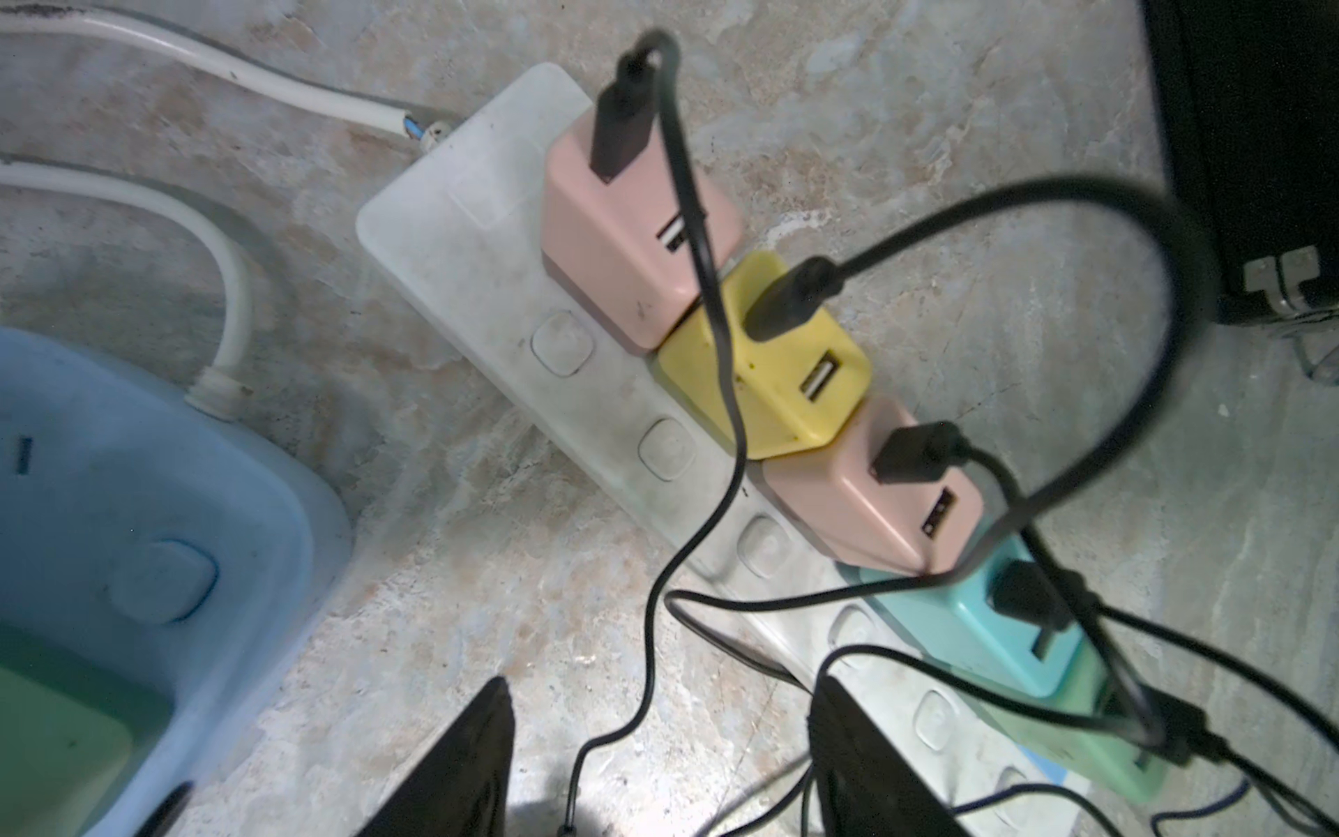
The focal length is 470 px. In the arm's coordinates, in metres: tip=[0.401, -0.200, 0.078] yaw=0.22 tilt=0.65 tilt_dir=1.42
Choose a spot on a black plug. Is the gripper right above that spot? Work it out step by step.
Black plug: at (625, 106)
Where the gripper would land: (609, 609)
Gap right in the picture ≈ -0.012 m, after correcting for the viewing angle (in raw pixels, the point is right of the landing spot)
Gap up in the picture ≈ 0.100 m
Picture right, in the arm's axes = (cos(yaw), sin(yaw)) = (cos(0.22), sin(0.22)) = (0.976, 0.218)
Picture up, in the arm's axes = (-sin(yaw), cos(yaw)) = (-0.218, 0.976)
Move = gap right × picture right + gap up × picture up = -0.012 × (0.976, 0.218) + 0.100 × (-0.218, 0.976) = (-0.034, 0.095) m
Goal = tip + move = (0.401, -0.200) + (-0.034, 0.095) = (0.367, -0.105) m
Distance to move = √((-0.034)² + 0.095²) = 0.101 m
Lined up (within 0.02 m)? 0.101 ≥ 0.02, so no
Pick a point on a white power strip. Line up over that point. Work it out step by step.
White power strip: at (448, 228)
Where the gripper would land: (609, 609)
Gap right in the picture ≈ -0.051 m
Gap up in the picture ≈ 0.107 m
Picture right, in the arm's axes = (cos(yaw), sin(yaw)) = (cos(0.22), sin(0.22)) = (0.976, 0.218)
Picture up, in the arm's axes = (-sin(yaw), cos(yaw)) = (-0.218, 0.976)
Move = gap right × picture right + gap up × picture up = -0.051 × (0.976, 0.218) + 0.107 × (-0.218, 0.976) = (-0.073, 0.093) m
Goal = tip + move = (0.401, -0.200) + (-0.073, 0.093) = (0.328, -0.107) m
Distance to move = √((-0.073)² + 0.093²) = 0.118 m
Lined up before the move (within 0.02 m)? 0.118 ≥ 0.02, so no
